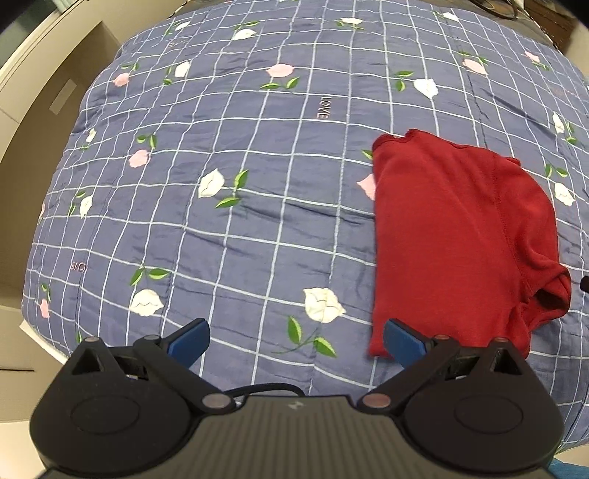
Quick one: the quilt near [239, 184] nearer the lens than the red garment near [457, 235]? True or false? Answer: false
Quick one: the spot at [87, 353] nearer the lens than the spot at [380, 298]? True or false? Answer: true
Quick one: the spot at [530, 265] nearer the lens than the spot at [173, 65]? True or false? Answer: true
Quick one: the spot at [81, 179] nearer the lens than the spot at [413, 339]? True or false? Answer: false
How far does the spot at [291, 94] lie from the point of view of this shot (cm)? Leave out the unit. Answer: 40.3
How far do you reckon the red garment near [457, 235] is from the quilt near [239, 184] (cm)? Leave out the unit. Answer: 29.3
